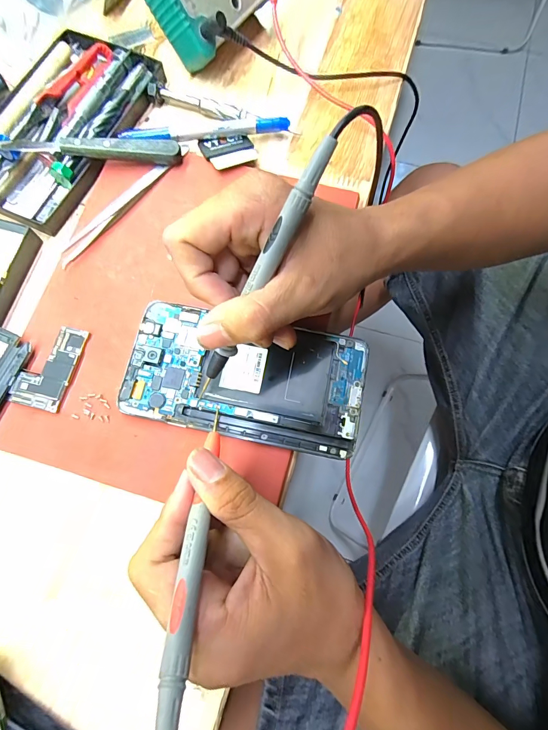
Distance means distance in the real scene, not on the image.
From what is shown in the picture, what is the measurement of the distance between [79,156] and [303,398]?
0.245m

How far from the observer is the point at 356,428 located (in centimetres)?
21.7

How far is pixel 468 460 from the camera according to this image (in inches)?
16.22

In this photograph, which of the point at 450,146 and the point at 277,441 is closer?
the point at 277,441

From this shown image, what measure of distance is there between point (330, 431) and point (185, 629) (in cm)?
12.7

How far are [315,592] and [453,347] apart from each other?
39.2cm

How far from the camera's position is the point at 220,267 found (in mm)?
185

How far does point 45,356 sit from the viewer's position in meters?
0.225

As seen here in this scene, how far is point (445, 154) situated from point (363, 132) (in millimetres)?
1576

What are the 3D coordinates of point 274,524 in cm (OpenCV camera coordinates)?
(0.0, 7.0, 15.4)

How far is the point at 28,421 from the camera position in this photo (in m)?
0.215

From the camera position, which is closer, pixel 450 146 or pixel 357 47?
pixel 357 47

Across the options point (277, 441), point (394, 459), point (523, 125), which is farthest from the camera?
point (523, 125)

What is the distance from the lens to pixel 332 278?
0.175 meters

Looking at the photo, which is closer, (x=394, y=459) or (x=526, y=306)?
(x=526, y=306)

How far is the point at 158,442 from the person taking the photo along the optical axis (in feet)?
0.708

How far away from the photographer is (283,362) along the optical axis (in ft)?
0.753

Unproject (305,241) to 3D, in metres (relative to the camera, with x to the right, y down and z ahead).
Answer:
(0.014, -0.058, 0.169)

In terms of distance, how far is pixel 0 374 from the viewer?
21.6 centimetres

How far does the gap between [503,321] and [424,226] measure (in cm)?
28.7

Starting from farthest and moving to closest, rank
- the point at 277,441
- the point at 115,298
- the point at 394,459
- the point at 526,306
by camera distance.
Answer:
the point at 394,459 → the point at 526,306 → the point at 115,298 → the point at 277,441

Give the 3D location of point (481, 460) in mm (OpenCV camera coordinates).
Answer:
(231, 107, 402)

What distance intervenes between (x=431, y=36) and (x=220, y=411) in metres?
1.891
